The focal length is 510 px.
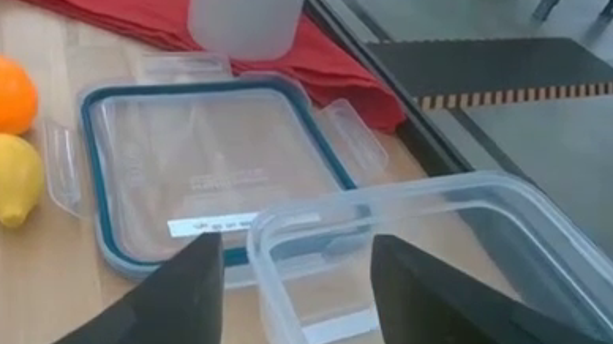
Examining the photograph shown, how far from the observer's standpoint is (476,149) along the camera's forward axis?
1.938m

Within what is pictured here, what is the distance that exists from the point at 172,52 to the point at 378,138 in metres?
0.180

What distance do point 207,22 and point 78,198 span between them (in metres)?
0.207

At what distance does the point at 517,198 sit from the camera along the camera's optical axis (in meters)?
0.292

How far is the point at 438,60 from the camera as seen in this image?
2327mm

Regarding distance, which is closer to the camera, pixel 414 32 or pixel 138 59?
pixel 138 59

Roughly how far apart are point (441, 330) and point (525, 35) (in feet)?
9.741

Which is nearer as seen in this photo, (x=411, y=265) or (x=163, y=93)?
(x=411, y=265)

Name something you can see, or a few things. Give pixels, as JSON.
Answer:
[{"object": "tupperware", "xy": [515, 267]}]

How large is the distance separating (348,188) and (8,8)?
33.8cm

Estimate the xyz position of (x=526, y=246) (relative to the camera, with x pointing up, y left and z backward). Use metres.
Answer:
(-0.041, -0.118, -0.294)

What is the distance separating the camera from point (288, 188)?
33.9 cm

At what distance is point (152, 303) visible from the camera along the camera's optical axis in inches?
2.76

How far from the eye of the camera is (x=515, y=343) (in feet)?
0.217

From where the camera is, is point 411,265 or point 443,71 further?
point 443,71

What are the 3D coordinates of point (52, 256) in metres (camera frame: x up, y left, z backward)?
(-0.046, 0.137, -0.261)

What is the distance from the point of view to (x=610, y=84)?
2516 millimetres

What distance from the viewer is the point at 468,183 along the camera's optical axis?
0.287 meters
